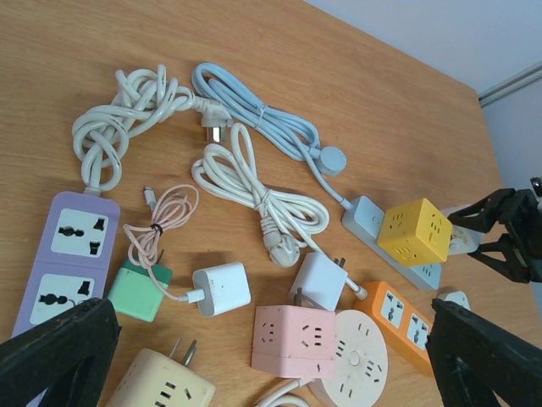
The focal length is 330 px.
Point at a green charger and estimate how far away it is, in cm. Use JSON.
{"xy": [134, 296], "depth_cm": 26.2}
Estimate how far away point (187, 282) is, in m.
0.312
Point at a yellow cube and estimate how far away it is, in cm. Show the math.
Location: (415, 235)
Edges: (378, 238), (451, 227)
Apparent size = √((451 - 378)² + (238 - 227)²) = 74 px
Physical size ≈ 9.1 cm
Distance from the camera = focal length × physical size / apparent size = 330 × 9.1 / 74 = 40.6 cm
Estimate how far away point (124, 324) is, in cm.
27.5
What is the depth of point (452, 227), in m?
0.452
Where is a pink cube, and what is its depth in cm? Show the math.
Location: (294, 337)
Edges: (253, 340), (334, 343)
Apparent size = √((334 - 253)² + (343 - 340)²) = 81 px
Physical size ≈ 7.7 cm
Distance from the camera = focal length × physical size / apparent size = 330 × 7.7 / 81 = 31.4 cm
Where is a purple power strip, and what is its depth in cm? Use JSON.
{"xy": [70, 267], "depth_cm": 24.2}
